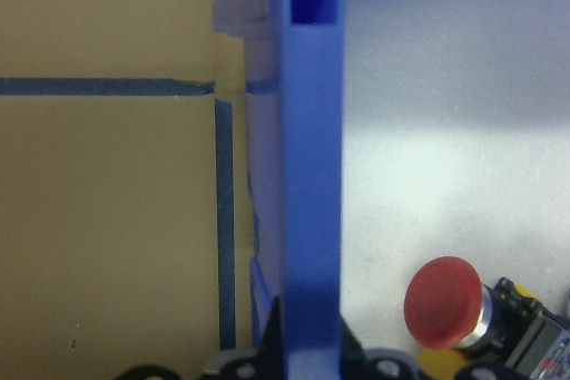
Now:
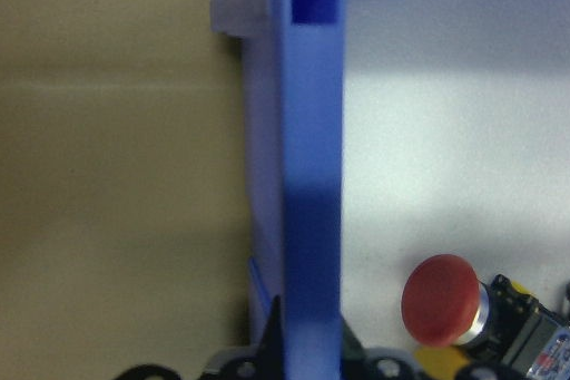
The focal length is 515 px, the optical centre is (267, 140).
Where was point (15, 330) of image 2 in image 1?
out of view
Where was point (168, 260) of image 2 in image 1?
out of view
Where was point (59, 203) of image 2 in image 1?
out of view
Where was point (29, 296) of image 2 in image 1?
out of view
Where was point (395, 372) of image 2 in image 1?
on the gripper
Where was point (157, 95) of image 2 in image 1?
out of view
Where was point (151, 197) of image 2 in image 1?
out of view
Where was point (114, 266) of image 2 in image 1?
out of view
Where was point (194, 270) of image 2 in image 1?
out of view
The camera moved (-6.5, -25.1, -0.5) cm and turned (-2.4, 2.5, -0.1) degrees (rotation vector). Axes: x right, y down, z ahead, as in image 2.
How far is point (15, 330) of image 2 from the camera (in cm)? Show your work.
In image 1: out of view, so can't triangulate
Depth ≈ 25.4 cm
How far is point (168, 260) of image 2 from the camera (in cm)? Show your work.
In image 1: out of view, so can't triangulate
Depth ≈ 25.6 cm
